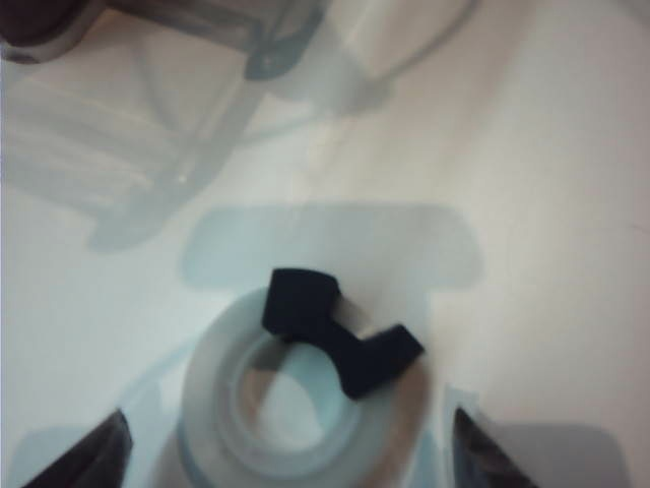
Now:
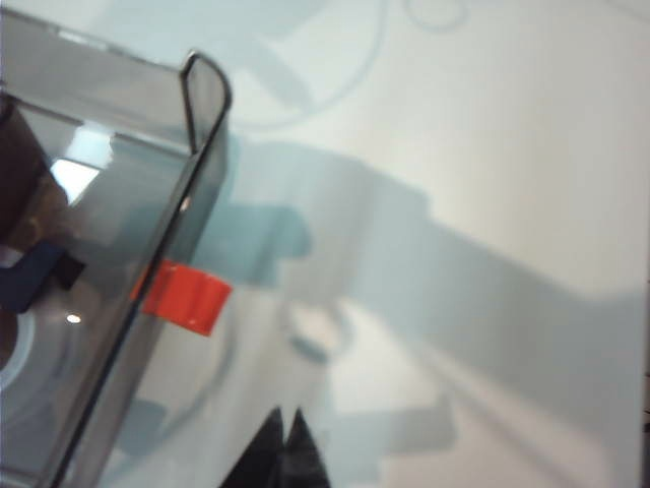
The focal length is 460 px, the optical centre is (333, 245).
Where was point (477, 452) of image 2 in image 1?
out of view
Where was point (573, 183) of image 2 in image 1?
out of view
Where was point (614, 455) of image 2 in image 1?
out of view
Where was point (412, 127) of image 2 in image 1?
out of view
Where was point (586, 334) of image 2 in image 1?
out of view
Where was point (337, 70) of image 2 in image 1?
out of view
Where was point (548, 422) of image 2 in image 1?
out of view
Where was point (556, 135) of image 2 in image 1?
out of view
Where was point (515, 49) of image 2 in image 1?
out of view
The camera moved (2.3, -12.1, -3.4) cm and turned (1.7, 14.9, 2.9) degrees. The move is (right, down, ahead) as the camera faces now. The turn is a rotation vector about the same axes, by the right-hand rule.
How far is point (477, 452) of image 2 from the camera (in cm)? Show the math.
Same point in image 1: out of view, so can't triangulate
Depth ≈ 20.1 cm
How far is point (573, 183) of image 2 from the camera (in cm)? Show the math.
Same point in image 1: out of view, so can't triangulate
Depth ≈ 27.4 cm
